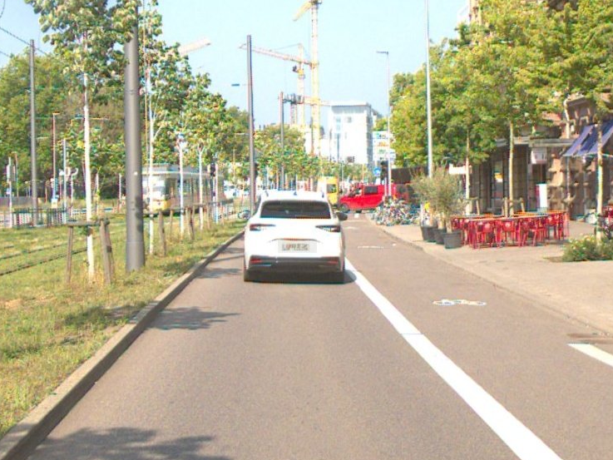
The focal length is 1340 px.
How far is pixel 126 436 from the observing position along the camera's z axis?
337 inches

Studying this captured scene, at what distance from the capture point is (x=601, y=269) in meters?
25.0

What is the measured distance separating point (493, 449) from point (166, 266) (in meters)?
18.5

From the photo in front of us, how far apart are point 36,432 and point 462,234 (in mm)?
30054

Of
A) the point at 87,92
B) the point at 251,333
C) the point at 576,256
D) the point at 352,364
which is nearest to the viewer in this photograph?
the point at 352,364

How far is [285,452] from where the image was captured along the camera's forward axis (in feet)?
26.3

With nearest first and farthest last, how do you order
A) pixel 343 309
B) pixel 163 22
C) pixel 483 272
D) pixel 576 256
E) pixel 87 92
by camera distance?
pixel 343 309, pixel 87 92, pixel 483 272, pixel 576 256, pixel 163 22

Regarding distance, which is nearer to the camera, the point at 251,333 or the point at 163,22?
the point at 251,333

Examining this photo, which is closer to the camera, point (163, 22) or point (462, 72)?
point (163, 22)

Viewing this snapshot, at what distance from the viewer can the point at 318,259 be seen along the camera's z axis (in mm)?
22988

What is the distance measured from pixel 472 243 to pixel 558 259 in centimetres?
817

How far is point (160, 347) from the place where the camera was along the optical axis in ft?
44.2

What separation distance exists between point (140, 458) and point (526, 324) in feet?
31.3

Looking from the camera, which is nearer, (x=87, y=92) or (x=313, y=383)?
(x=313, y=383)

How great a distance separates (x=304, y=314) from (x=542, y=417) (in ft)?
26.6

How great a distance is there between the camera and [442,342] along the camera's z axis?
14607mm

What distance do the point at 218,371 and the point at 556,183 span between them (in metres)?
46.5

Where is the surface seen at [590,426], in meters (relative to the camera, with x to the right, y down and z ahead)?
(1.93, 1.27, 9.20)

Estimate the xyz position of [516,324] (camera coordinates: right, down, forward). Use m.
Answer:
(2.58, 1.11, 16.53)

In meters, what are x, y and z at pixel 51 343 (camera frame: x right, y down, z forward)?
(-2.54, 1.07, 13.39)

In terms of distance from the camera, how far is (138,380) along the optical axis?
11.0 metres

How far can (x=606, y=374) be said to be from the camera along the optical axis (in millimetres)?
11970

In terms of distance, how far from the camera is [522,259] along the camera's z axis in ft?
95.2
